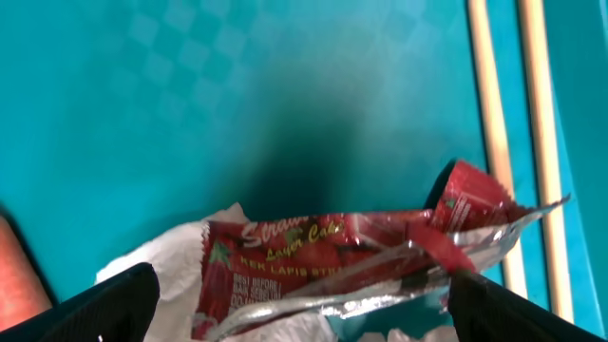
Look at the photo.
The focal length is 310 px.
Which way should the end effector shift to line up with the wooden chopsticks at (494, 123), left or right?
Confirmed: right.
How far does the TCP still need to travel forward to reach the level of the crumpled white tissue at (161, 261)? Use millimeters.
35 millimeters more.
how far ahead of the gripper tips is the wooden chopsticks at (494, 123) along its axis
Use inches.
Estimated 2.1 inches.
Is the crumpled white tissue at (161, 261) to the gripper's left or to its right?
Left.
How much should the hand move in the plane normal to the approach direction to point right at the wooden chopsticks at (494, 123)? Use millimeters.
The sideways and vertical offset from the gripper's axis to the wooden chopsticks at (494, 123) is 80 millimeters right and 34 millimeters up.
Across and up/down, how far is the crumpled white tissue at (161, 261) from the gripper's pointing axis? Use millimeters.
It's 63 millimeters left and 24 millimeters down in the gripper's frame.
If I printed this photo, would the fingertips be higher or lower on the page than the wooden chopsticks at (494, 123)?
The fingertips are lower in the photo.
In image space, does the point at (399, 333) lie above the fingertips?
No.
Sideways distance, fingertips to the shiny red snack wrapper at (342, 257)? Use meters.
It comes to 0.017 meters right.
